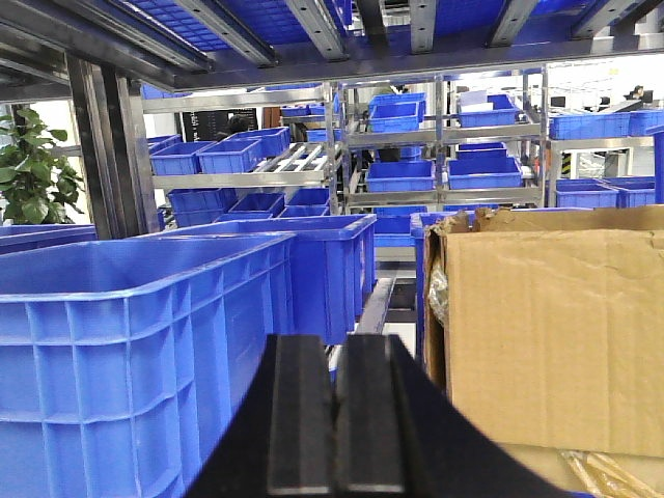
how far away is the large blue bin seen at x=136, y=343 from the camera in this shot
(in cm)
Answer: 30.7 centimeters.
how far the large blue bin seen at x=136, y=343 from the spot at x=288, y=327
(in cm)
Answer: 37.7 centimeters.
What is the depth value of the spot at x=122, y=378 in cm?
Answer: 30.3 centimeters.
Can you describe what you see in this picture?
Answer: I see dark gripper fingers in front of large blue plastic bins on the left and a worn cardboard box on the right, with metal racks holding more blue bins behind them and a leafy green plant at the left edge.
